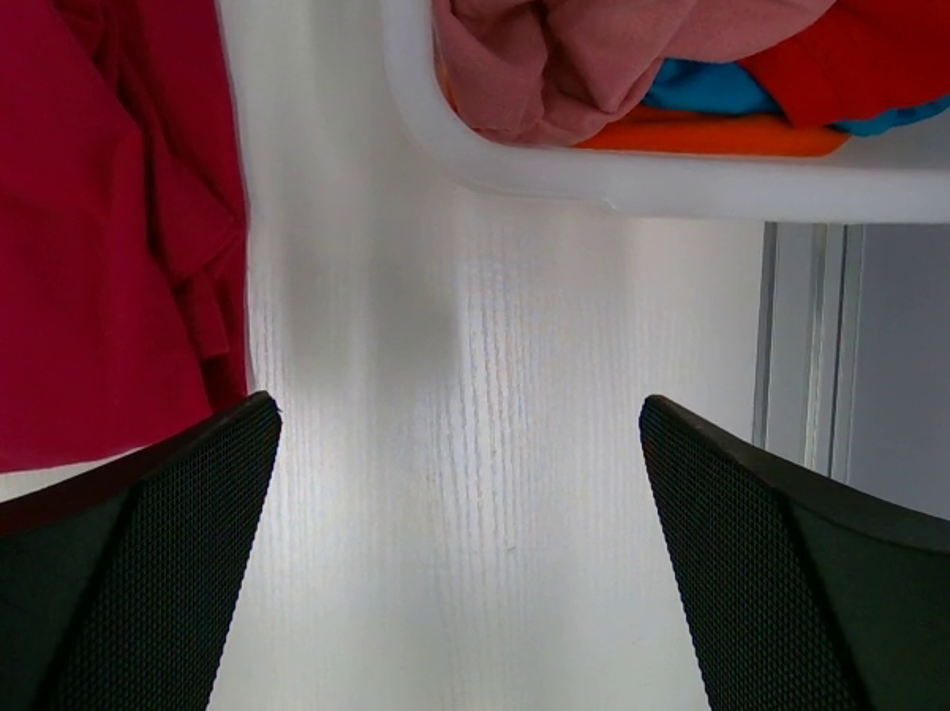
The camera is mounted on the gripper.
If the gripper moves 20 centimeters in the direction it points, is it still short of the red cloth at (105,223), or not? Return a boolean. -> false
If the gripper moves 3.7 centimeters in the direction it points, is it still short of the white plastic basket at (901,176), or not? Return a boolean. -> true
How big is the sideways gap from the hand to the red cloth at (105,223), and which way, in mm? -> left: 123 millimeters
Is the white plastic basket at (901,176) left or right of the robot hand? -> right
